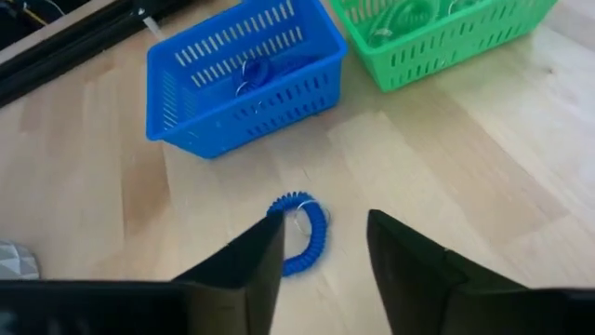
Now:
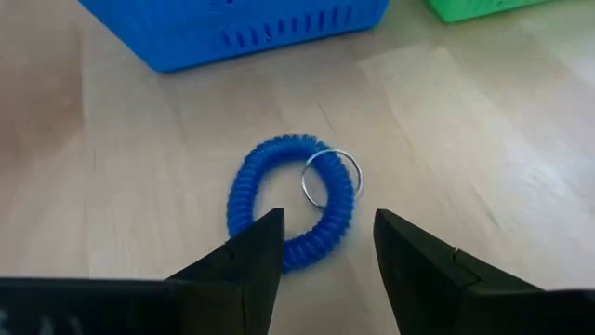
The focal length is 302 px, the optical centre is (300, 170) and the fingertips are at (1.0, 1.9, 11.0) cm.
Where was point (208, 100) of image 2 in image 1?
[238, 173]
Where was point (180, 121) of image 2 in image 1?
[223, 189]
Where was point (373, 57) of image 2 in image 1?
[336, 127]
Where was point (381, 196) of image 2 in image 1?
[343, 226]
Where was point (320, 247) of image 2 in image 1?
[308, 261]
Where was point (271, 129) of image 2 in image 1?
[275, 189]
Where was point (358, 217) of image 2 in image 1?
[329, 240]
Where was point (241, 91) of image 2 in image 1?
[256, 164]
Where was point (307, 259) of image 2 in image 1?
[299, 269]
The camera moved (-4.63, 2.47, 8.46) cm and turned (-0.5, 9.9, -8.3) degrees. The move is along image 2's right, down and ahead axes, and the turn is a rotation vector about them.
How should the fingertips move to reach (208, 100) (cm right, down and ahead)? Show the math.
In image 1: (238, 173)
Lens distortion: small
Corrected for the turn = (238, 173) rotated by (0.5, -9.9, 8.3) degrees = (182, 157)
Shift in y = 157 - 100 = 57 px
Pixels from centre = 157 - 170 = -13 px
Depth = (focal length × move down - pixels from centre × move ahead) / shift = (302 × 2.47 - (-13) × 8.46) / 57 = (745.94 - (-109.98)) / 57 = 855.92 / 57 = 15.0 cm
Right of the camera = (x - centre x) × depth / focal length = (208 - 300) × 15.0 / 302 = -4.6 cm
Down from the camera = (y - centre y) × depth / focal length = (100 - 170) × 15.0 / 302 = -3.5 cm
Offset = (right, down, depth) - fingertips = (-4.6, -3.5, 15.0) - (1.0, 1.9, 11.0) = (-5.6, -5.4, 4.0) cm
Is that point where the fingertips would close? no
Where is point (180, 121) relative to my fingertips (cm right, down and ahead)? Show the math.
In image 1: (223, 189)
Lens distortion: small
Corrected for the turn = (223, 189) rotated by (0.5, -9.9, 8.3) degrees = (163, 172)
Shift in y = 172 - 121 = 51 px
Pixels from centre = 172 - 170 = 2 px
Depth = (focal length × move down - pixels from centre × move ahead) / shift = (302 × 2.47 - 2 × 8.46) / 51 = (745.94 - 16.92) / 51 = 729.02 / 51 = 14.3 cm
Right of the camera = (x - centre x) × depth / focal length = (180 - 300) × 14.3 / 302 = -5.7 cm
Down from the camera = (y - centre y) × depth / focal length = (121 - 170) × 14.3 / 302 = -2.3 cm
Offset = (right, down, depth) - fingertips = (-5.7, -2.3, 14.3) - (1.0, 1.9, 11.0) = (-6.7, -4.2, 3.3) cm
Is that point where the fingertips would close? no
